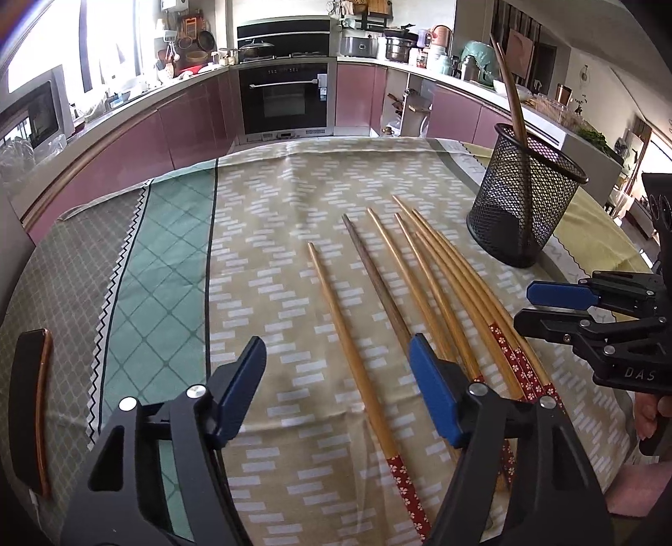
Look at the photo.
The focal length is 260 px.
Depth reading at pixel (227, 316)? Say it as you would aloud. -> Fourteen centimetres.
What's the camera's distance to pixel (493, 117)? Say it as you would aloud. -> Seventy centimetres.
Let me know whether pixel (281, 387) is farther from the camera than 17 centimetres. (yes/no) -> No.
Pixel (135, 296) is how far from the camera? Say it as you would aloud. -> Fourteen centimetres.
Find the depth of pixel (297, 310). Say it as you would aloud. -> Fifteen centimetres.
Is pixel (275, 268) less than 8 centimetres out from the lens? (yes/no) -> No.
Please determine how far apart pixel (135, 296) and pixel (493, 117) are. Say it as you would aloud. -> One hundred nine centimetres.
how far between pixel (297, 310) and pixel (275, 268)
Say it as you would aloud. -> Four centimetres.
